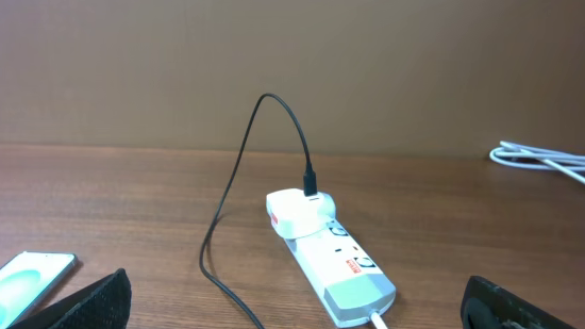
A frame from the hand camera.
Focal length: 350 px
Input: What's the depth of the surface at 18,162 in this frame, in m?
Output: 0.613 m
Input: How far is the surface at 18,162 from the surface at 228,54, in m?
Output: 0.420 m
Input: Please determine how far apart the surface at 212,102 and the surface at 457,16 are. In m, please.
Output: 0.432 m
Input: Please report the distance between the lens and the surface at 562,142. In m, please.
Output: 0.612 m
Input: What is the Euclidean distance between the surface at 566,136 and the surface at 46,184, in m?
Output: 0.882 m
